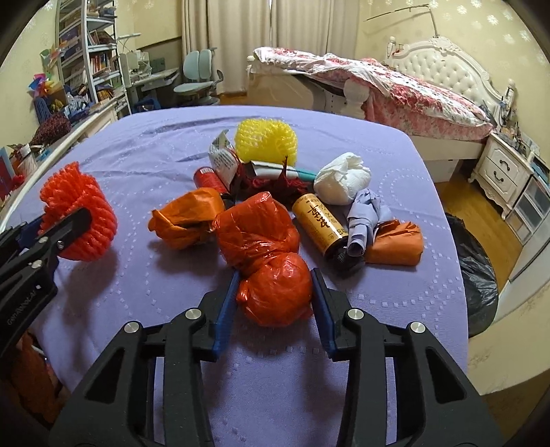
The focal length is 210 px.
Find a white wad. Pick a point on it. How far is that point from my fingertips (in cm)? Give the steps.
Where the fingertips would meet: pixel (277, 280), depth ≈ 12.9 cm
White wad: pixel (344, 179), depth ≈ 16.6 cm
Ahead = object depth − fingertip depth = 16.6 − 12.9 = 3.7 cm
Right of the fingertips ≈ 5.5 cm
Down from the fingertips ≈ -7.2 cm
Straight-line distance = √(ahead² + right² + down²) = √(3.7² + 5.5² + (-7.2)²) = 9.8 cm
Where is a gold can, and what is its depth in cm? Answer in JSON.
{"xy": [320, 224], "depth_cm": 14.6}
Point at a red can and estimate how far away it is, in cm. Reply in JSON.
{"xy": [208, 179], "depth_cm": 18.3}
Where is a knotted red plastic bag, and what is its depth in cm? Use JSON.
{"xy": [265, 254], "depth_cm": 11.1}
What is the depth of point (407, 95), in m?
0.63
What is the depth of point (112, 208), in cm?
18.8
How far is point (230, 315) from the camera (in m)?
0.08
